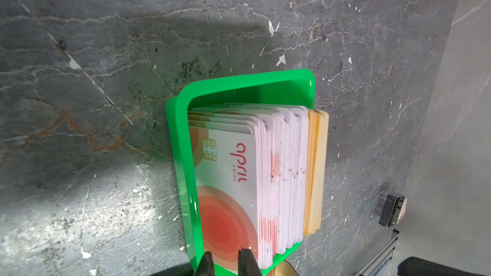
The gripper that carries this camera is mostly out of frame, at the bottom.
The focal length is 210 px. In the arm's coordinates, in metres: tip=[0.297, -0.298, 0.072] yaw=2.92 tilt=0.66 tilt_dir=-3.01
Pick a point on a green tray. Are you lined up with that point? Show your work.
Green tray: pixel (296, 81)
Where the gripper would land, going straight down: (200, 237)
Offset right in the image ≈ 0.071 m
Offset up in the image ≈ 0.075 m
Image right, in the arm's axes = (cos(yaw), sin(yaw)) = (cos(2.92), sin(2.92)) = (-0.976, 0.220)
Image up, in the arm's axes = (-sin(yaw), cos(yaw)) = (-0.220, -0.976)
Move = offset right * image right + offset up * image up = 0.071 * (-0.976, 0.220) + 0.075 * (-0.220, -0.976) = (-0.086, -0.058) m
New position = tip + move = (0.297, -0.298) + (-0.086, -0.058) = (0.211, -0.356) m
Length of the move = sqrt((-0.086)^2 + (-0.058)^2) = 0.104 m
Lined up (within 0.02 m)? 0.104 >= 0.02, so no
